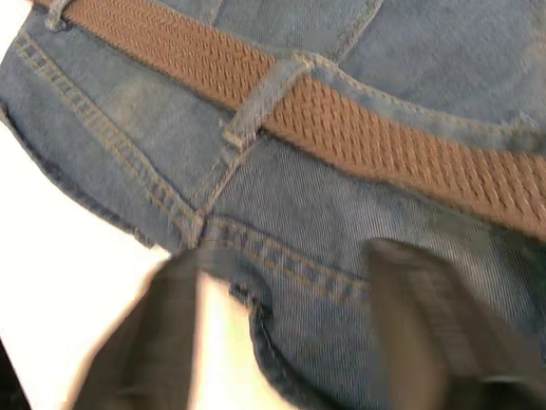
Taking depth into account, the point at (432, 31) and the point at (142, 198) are 126 mm apart.
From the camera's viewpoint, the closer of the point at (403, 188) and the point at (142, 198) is the point at (403, 188).
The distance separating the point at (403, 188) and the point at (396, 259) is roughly 48 mm.
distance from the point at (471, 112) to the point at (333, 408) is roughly 99 mm
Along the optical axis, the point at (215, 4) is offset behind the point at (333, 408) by 84 mm.
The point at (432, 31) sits 146 mm from the camera.
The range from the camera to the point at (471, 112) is 130 mm.
